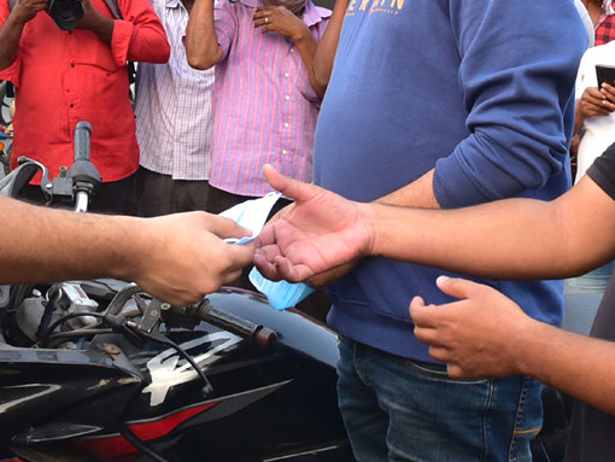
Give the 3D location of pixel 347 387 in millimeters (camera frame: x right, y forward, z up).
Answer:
(83, 2440, -325)

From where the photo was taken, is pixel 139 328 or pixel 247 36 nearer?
pixel 139 328

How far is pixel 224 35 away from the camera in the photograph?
459 cm

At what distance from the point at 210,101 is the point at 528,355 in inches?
128

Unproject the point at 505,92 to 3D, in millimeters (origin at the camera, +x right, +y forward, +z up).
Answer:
(357, 2075, 251)

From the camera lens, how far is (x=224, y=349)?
8.32 feet

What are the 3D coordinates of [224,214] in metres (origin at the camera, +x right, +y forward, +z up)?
(-0.16, 2.21, 0.03)

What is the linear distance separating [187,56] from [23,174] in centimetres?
192

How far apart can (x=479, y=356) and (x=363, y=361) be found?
2.24 feet

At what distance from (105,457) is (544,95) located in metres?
1.20

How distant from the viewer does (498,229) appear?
6.80 feet

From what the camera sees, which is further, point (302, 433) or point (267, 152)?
point (267, 152)

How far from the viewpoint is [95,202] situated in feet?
15.5

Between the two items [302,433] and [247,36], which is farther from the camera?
[247,36]

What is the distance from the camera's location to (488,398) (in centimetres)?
221

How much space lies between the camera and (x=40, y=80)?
4.63 meters

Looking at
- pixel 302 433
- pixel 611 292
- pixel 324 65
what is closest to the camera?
pixel 611 292

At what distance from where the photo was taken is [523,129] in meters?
2.08

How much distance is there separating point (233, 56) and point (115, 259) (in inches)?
111

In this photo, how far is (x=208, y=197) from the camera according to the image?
4711 mm

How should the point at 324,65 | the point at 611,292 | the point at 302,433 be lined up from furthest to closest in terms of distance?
1. the point at 324,65
2. the point at 302,433
3. the point at 611,292

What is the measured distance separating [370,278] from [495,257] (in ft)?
0.96

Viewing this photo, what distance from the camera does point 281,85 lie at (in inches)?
176
